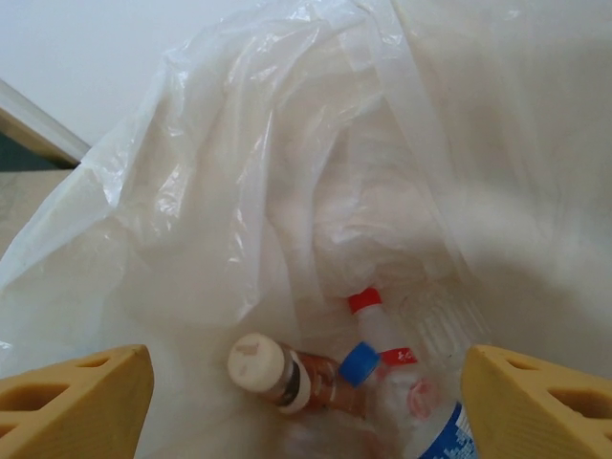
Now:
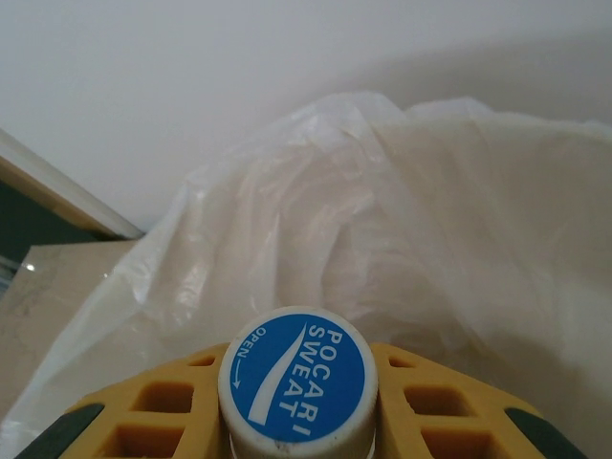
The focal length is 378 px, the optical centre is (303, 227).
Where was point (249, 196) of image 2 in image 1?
[239, 85]
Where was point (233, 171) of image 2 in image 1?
[222, 51]
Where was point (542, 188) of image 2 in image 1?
[580, 81]
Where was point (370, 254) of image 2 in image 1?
[367, 170]
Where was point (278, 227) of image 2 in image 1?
[271, 128]
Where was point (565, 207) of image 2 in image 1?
[601, 104]
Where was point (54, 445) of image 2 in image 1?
on the gripper
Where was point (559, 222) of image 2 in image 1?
[589, 124]
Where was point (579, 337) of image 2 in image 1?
[574, 258]
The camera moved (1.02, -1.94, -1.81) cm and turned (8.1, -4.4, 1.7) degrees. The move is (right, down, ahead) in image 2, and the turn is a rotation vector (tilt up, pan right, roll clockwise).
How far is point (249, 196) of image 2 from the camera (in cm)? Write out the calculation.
Same point in image 1: (239, 85)
Lens distortion: small
Corrected for the turn = (239, 85) rotated by (-8.1, 4.4, -1.7) degrees = (267, 146)
Disparity in y = 146 - 196 = -50 px
Pixels from centre = 146 - 227 = -81 px
Depth = (focal length * move down - pixels from centre * move ahead) / disparity = (378 * (-1.94) - (-81) * (-1.81)) / (-50) = (-733.32 - 146.61) / (-50) = -879.93 / (-50) = 17.6 cm
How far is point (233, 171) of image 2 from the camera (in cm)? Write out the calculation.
Same point in image 1: (222, 51)
Lens distortion: small
Corrected for the turn = (222, 51) rotated by (-8.1, 4.4, -1.7) degrees = (251, 116)
Disparity in y = 116 - 171 = -55 px
Pixels from centre = 116 - 227 = -111 px
Depth = (focal length * move down - pixels from centre * move ahead) / disparity = (378 * (-1.94) - (-111) * (-1.81)) / (-55) = (-733.32 - 200.91) / (-55) = -934.23 / (-55) = 17.0 cm
